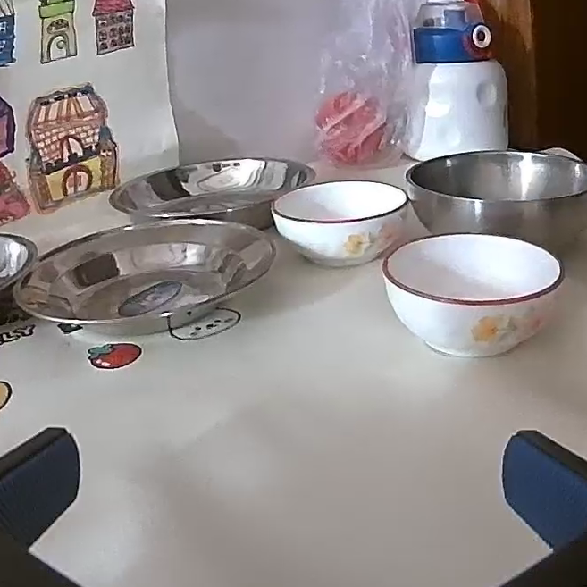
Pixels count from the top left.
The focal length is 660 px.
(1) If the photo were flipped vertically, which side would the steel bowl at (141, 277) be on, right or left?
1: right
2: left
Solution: 2: left
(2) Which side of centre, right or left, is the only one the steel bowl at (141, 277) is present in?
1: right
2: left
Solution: 2: left
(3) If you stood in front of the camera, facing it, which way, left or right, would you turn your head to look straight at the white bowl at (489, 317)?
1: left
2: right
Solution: 1: left
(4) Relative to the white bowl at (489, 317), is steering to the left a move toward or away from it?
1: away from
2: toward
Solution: 1: away from
